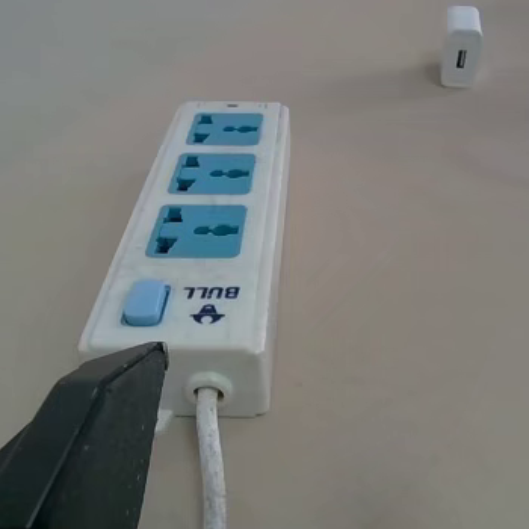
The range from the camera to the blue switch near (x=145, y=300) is 0.18 m.
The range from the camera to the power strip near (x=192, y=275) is 0.20 m.
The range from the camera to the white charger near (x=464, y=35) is 0.36 m.
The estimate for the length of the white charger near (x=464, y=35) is 0.05 m.
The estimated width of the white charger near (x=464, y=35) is 0.02 m.
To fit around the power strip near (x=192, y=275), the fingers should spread 0.06 m.
